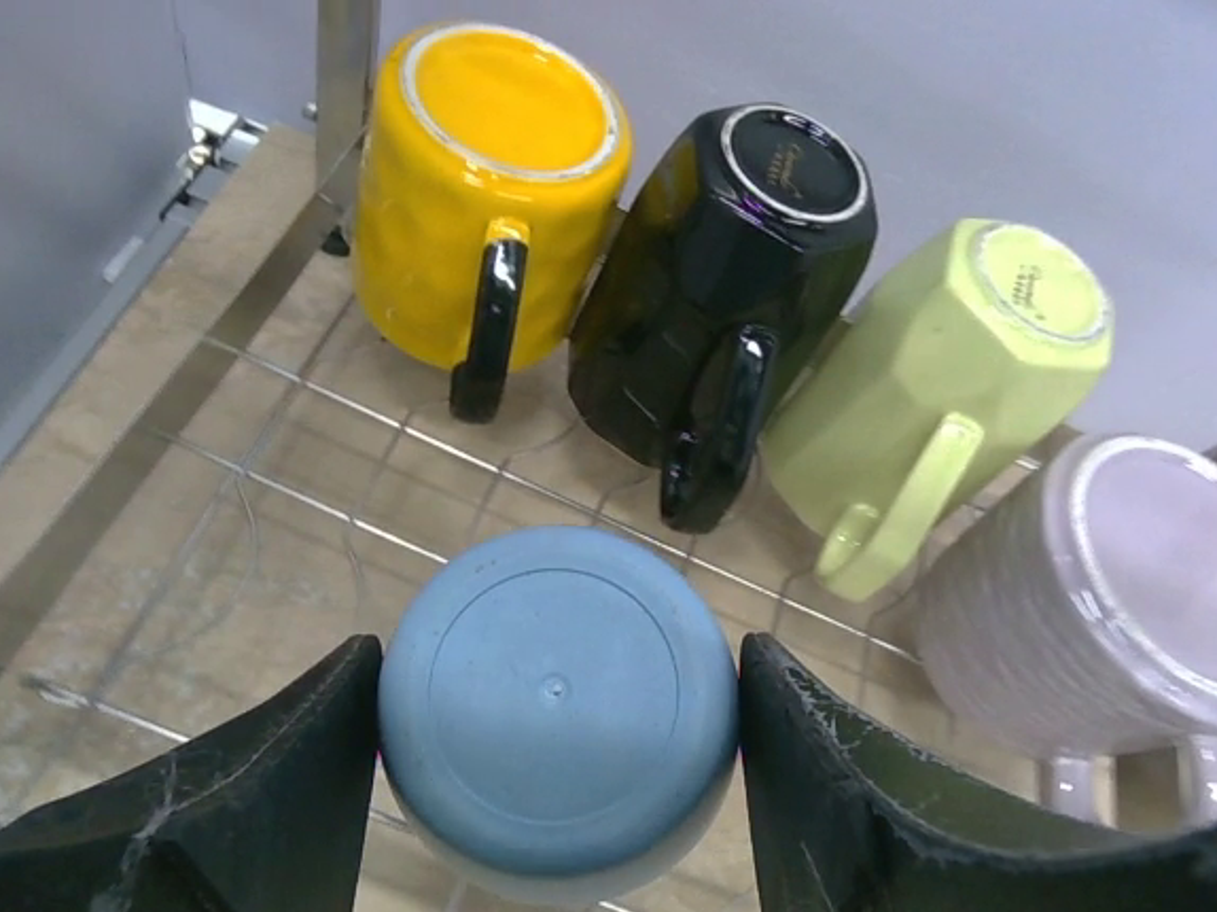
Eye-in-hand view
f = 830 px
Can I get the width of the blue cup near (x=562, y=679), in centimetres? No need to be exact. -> 5 centimetres
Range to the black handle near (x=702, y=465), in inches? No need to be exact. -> 10 inches
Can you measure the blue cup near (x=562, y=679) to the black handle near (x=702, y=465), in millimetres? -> 151 millimetres
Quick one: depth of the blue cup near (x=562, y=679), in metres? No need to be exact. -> 0.12 metres
